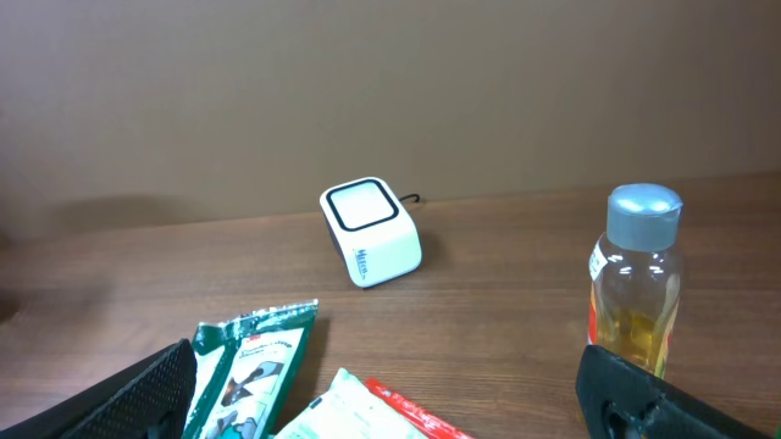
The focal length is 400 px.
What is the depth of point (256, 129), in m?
0.639
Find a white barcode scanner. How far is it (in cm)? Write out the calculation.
Position in the image: (370, 232)
Edge pixels: (334, 243), (410, 216)
Size in the image = sqrt((410 - 334)^2 + (243 - 216)^2) = 81 px
Physical size ≈ 9.2 cm
Depth = focal length * physical size / size in the image = 400 * 9.2 / 81 = 45.4 cm
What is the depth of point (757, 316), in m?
0.319
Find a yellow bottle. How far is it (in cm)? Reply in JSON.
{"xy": [635, 287], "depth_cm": 20.4}
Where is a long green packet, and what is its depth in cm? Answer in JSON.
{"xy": [250, 365], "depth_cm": 33.1}
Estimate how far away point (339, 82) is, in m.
0.579
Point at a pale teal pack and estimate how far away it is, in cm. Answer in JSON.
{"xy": [352, 412], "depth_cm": 27.4}
